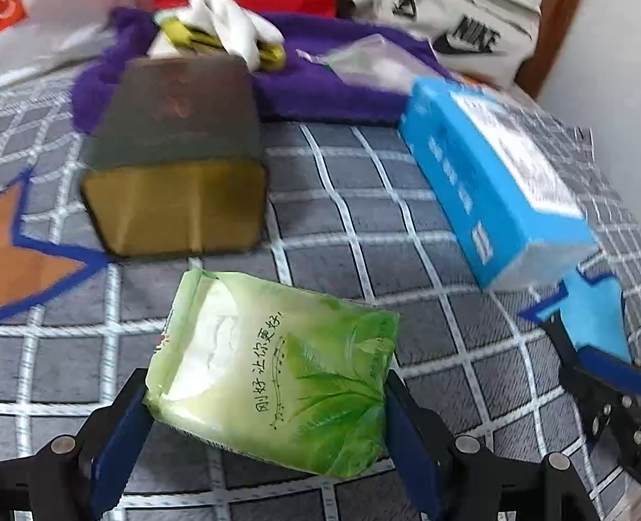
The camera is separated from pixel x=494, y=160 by 19 cm.
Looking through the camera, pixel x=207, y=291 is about 11 cm away.
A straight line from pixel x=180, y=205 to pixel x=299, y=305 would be 7 cm long.
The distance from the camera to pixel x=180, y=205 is 14 cm.
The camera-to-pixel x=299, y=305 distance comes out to 11 cm.
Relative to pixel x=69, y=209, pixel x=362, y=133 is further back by 10 cm.
